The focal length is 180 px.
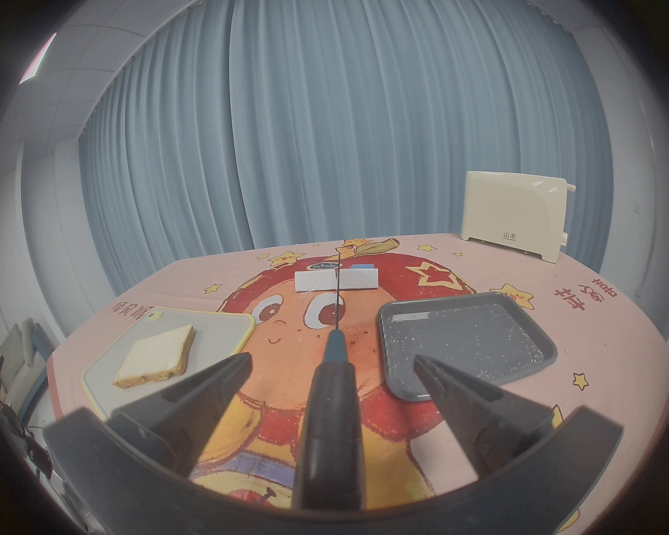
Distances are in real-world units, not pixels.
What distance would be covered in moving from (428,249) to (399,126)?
742 millimetres

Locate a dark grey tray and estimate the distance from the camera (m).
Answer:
(467, 342), 0.133 m

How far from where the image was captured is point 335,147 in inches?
31.41

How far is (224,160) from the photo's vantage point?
0.824 metres

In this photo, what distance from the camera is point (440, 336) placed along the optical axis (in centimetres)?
14.7

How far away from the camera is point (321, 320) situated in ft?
0.650

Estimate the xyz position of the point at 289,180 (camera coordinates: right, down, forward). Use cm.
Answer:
(-23.9, -46.4, 89.4)

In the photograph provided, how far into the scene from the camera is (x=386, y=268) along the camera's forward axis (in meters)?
0.295

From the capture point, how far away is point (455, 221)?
879 mm

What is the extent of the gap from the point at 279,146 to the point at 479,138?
41.23 inches

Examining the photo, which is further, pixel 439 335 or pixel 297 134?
pixel 297 134

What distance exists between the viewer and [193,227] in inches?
41.96

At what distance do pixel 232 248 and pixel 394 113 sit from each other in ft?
3.935

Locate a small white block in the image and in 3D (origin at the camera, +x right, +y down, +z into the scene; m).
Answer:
[317,281], at (-0.023, 0.019, 0.250)

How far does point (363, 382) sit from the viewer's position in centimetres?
12.4

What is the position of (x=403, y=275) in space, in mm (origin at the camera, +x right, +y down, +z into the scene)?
(107, 12, 267)

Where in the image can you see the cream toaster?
[514,212]

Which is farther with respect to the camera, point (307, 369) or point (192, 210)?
point (192, 210)

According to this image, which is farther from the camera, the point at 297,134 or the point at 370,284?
the point at 297,134

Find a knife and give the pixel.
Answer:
(333,391)

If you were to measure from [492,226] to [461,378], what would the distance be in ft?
1.291
